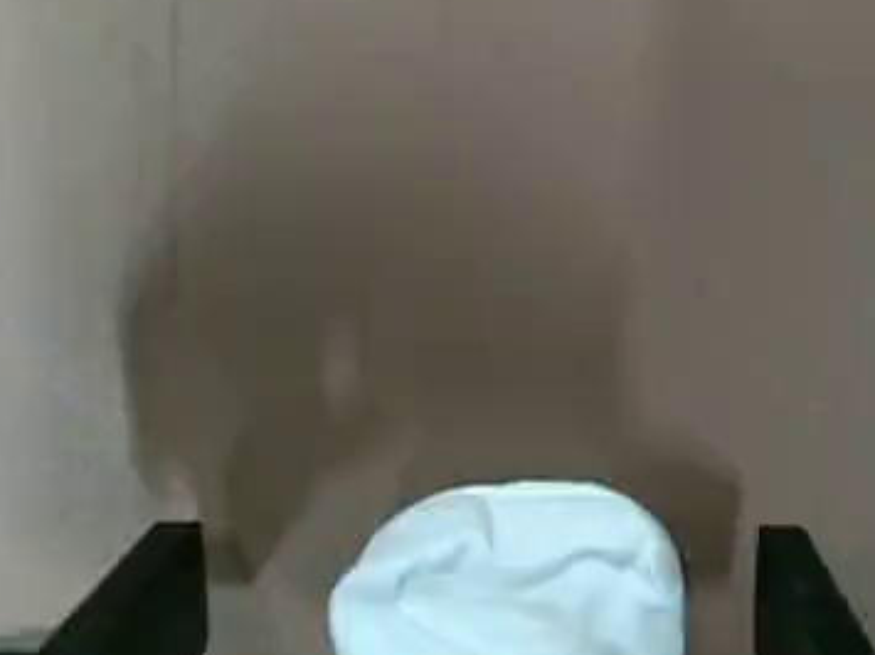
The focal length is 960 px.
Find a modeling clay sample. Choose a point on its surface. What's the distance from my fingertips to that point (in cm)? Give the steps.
Where the fingertips would meet: pixel (486, 542), depth: about 15.6 cm
Modeling clay sample: pixel (511, 611), depth: about 13.4 cm
Ahead = object depth - fingertip depth = 13.4 - 15.6 = -2.2 cm
Right of the fingertips: about 0.5 cm
Down from the fingertips: about 0.3 cm
Distance = sqrt(ahead^2 + right^2 + down^2) = sqrt((-2.2)^2 + 0.5^2 + 0.3^2) = 2.3 cm
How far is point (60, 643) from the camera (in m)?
0.108
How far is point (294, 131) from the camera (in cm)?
13.7
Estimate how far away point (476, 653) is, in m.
0.134
